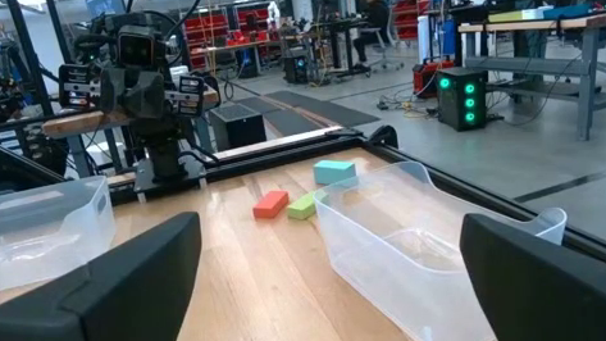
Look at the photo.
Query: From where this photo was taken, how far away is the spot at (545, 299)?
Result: around 0.077 m
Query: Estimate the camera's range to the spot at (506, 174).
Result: around 2.638 m
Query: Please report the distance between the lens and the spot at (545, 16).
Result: around 3.054 m
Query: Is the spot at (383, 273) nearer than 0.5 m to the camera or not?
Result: yes
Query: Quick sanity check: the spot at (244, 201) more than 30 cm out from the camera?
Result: yes
